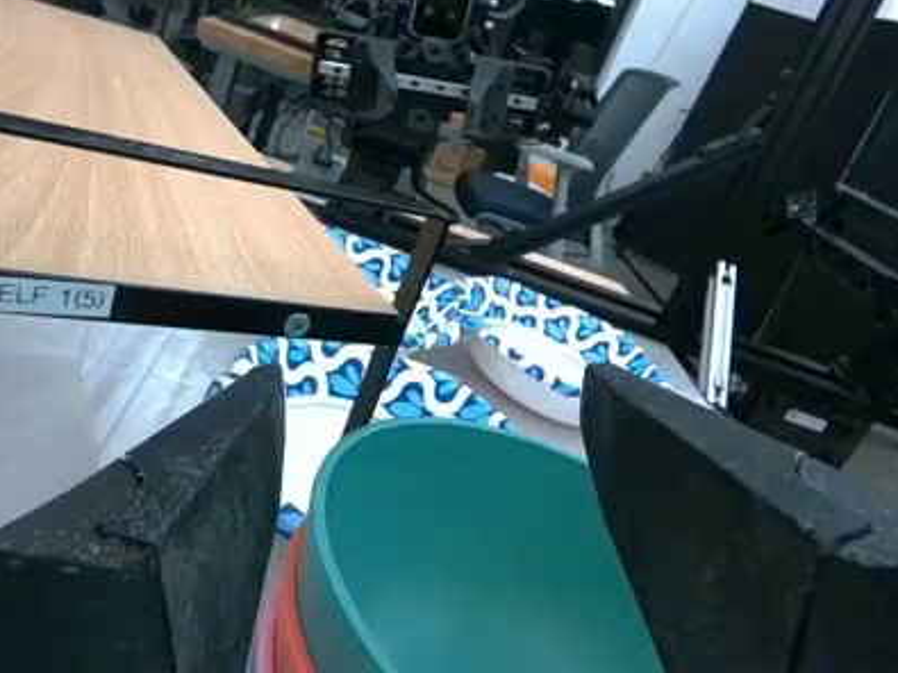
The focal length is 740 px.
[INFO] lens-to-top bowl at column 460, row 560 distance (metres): 0.239
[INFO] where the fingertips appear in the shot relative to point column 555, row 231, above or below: below
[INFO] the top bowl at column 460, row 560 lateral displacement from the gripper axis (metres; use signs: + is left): -0.020
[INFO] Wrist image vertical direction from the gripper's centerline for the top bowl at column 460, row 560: down
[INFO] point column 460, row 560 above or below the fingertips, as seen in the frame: below
